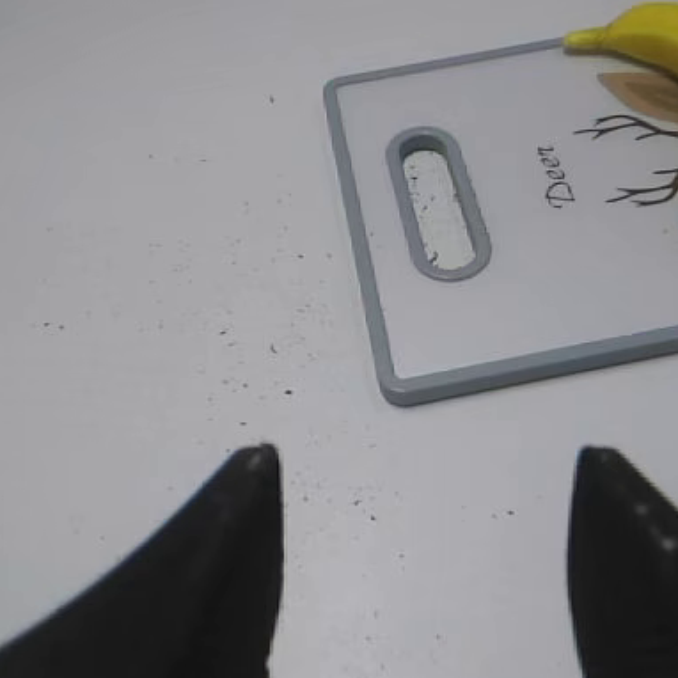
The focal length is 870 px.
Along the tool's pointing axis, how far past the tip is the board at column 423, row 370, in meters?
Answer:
0.239 m
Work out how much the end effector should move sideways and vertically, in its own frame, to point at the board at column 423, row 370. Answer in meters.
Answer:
0.002 m to the right, 0.095 m down
